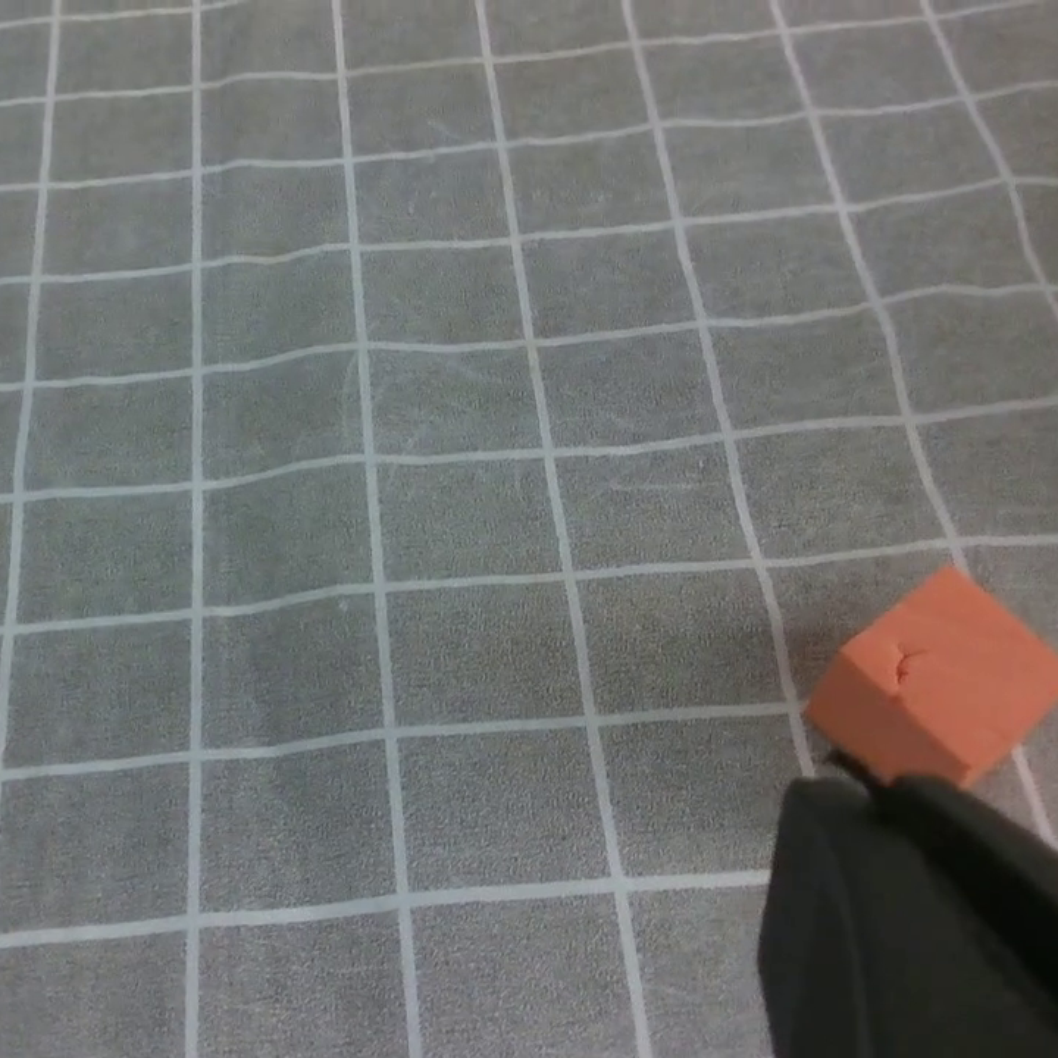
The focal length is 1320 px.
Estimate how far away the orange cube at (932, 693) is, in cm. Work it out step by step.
Real size ≈ 4.4 cm
Edge pixels: (867, 765), (1008, 611)
Apparent size = √((1008 − 867)² + (765 − 611)²) = 209 px
Distance from the camera = focal length × real size / apparent size = 1320 × 4.4 / 209 = 27.8 cm
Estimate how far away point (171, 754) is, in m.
0.313
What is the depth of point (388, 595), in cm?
33.2
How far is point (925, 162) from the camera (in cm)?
39.8
